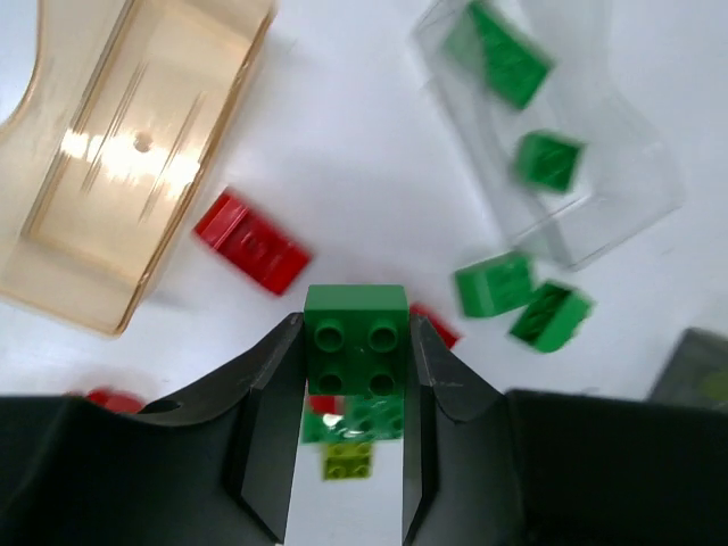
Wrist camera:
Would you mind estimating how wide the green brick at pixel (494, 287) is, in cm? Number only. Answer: 4.6
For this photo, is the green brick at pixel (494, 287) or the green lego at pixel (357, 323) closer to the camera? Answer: green lego
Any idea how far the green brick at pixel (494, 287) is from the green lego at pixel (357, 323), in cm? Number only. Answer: 16.9
